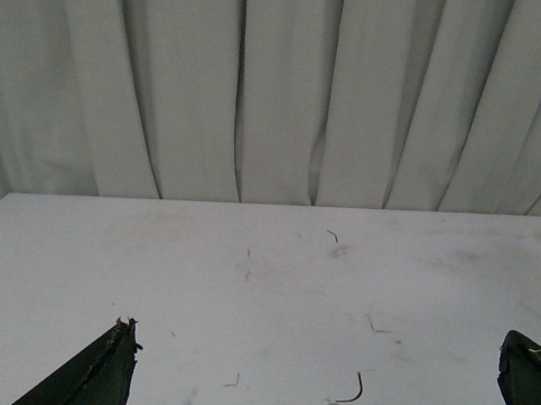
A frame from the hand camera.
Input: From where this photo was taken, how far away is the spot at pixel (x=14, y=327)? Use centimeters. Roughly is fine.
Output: 45 centimeters
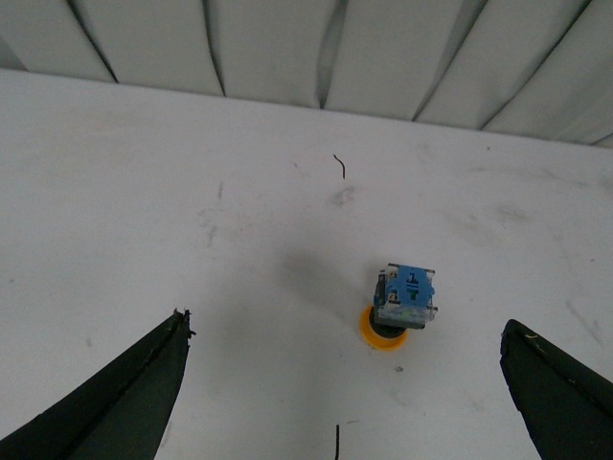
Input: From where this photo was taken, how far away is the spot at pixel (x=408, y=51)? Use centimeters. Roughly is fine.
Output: 36 centimeters
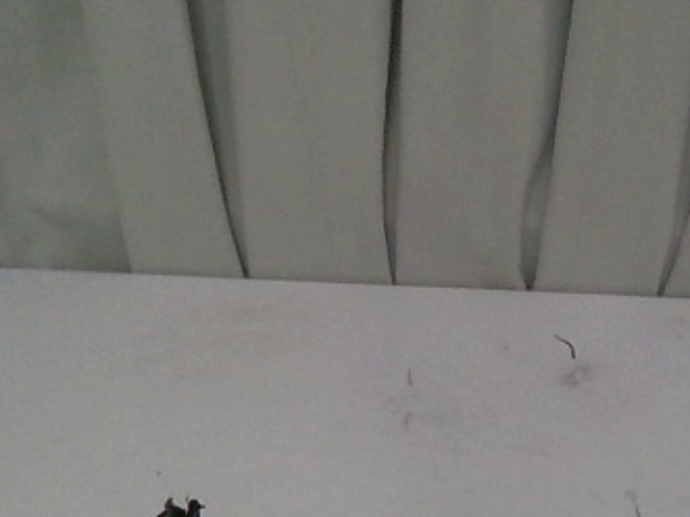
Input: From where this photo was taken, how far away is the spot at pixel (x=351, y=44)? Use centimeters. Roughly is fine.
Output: 59 centimeters
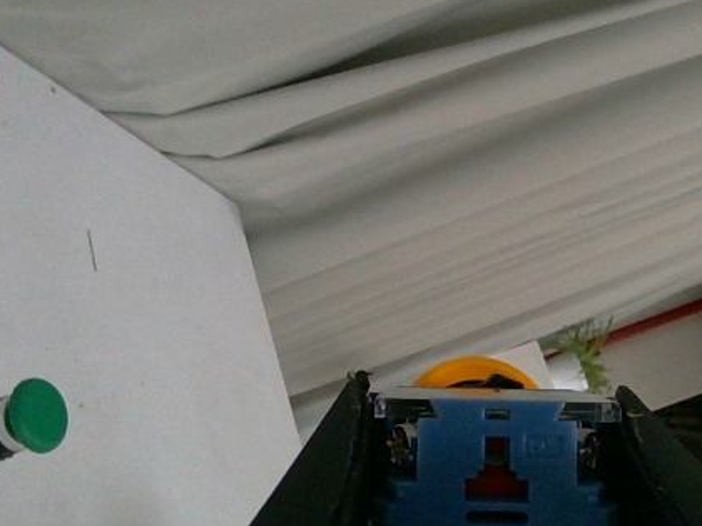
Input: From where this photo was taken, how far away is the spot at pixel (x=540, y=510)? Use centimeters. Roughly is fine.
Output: 8 centimeters
